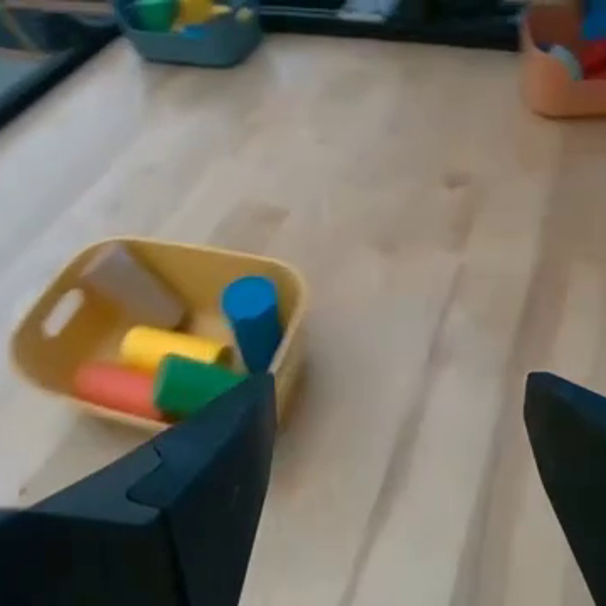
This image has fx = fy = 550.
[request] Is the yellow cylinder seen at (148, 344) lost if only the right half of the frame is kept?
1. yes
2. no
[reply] 1. yes
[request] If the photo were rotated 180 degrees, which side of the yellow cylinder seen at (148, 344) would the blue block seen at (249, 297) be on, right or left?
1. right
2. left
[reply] 2. left
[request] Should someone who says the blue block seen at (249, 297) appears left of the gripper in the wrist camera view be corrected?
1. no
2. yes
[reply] 1. no
